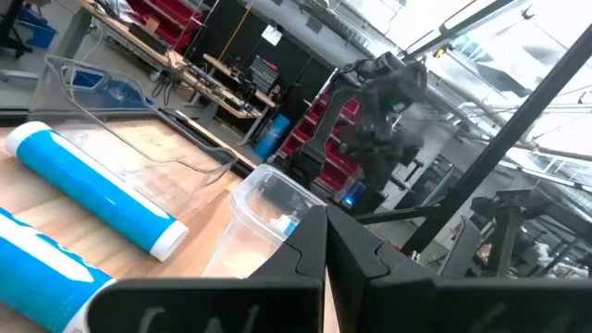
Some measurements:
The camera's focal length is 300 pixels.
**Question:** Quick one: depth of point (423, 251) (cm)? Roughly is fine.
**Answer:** 79 cm

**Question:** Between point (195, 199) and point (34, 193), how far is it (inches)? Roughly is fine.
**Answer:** 9 in

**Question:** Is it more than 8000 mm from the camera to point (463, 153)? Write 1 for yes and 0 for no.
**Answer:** 0

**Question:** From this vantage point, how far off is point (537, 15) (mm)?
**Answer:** 3172 mm

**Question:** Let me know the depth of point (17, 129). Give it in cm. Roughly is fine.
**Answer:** 34 cm

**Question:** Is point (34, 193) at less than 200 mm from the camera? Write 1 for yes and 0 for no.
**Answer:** 0

